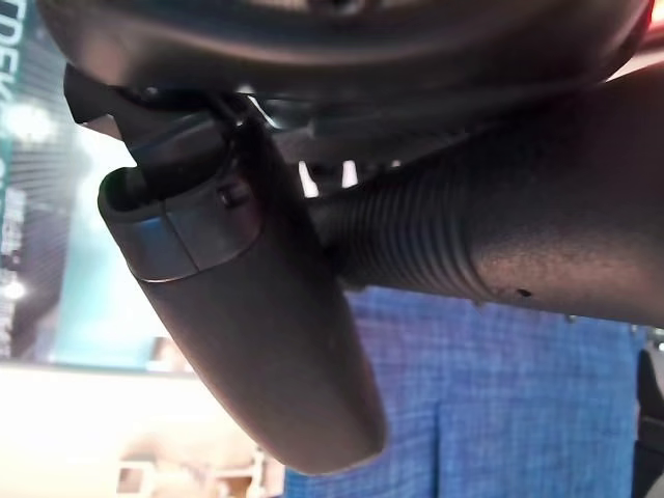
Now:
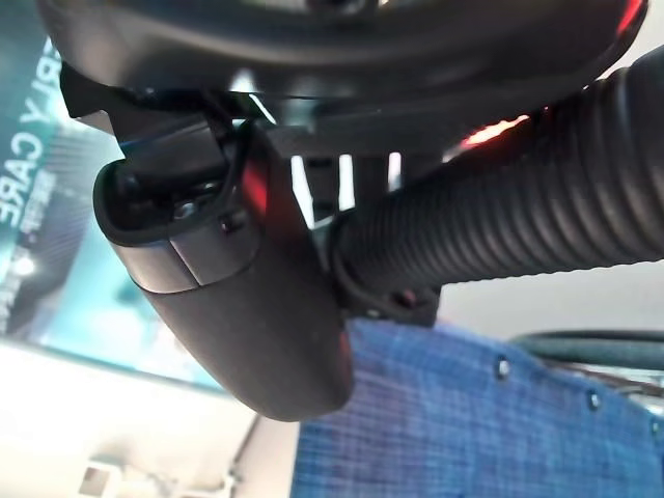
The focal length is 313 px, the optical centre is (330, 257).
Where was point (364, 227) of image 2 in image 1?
moved
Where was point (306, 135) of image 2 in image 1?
on the gripper
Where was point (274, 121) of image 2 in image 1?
on the gripper
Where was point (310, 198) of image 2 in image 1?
hidden
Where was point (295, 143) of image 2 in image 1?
on the gripper
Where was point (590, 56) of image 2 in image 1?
on the gripper
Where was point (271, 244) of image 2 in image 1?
on the gripper
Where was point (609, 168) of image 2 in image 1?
on the gripper
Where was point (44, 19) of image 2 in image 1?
on the gripper
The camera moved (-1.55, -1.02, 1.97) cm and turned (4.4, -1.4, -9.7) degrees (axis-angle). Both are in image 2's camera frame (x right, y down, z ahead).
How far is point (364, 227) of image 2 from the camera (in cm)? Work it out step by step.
In image 1: it moved, so can't triangulate
Depth ~ 8.5 cm
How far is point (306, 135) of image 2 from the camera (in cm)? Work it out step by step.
In image 1: it moves with the camera, so can't triangulate
Depth ~ 6.7 cm
